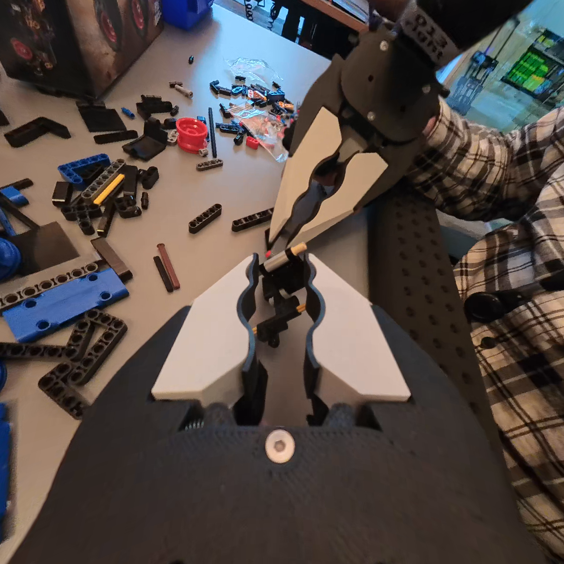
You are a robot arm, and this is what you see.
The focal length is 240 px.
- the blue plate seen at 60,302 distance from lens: 14 centimetres
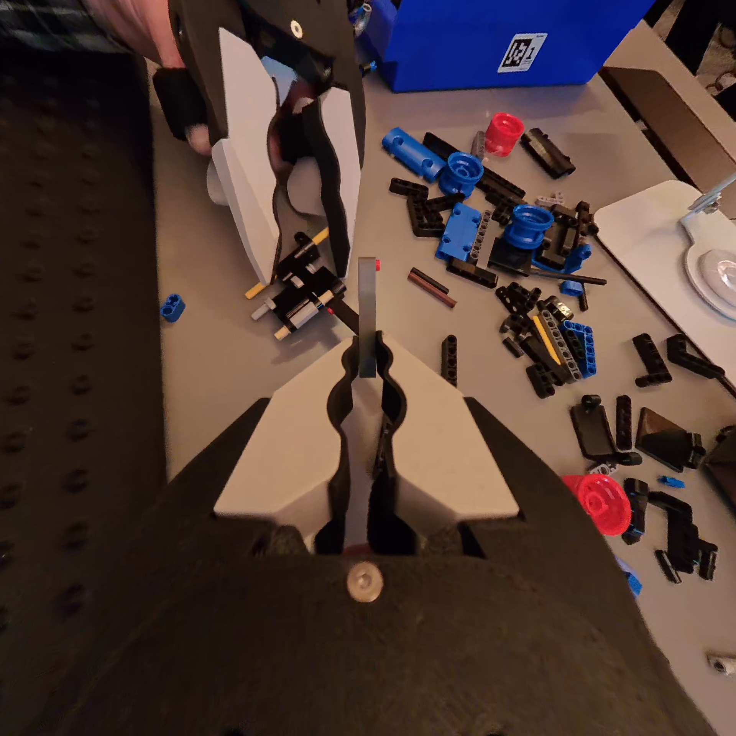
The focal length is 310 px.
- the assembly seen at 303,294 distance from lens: 18 centimetres
